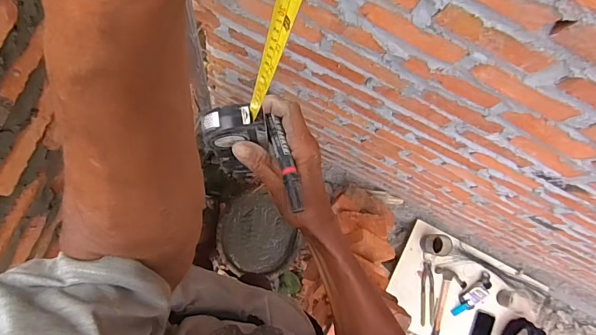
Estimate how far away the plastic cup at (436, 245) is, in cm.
134.0
